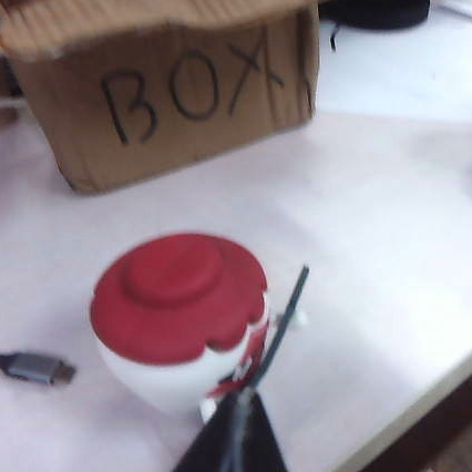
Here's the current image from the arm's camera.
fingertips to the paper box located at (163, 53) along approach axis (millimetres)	251
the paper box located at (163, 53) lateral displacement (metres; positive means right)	-0.073
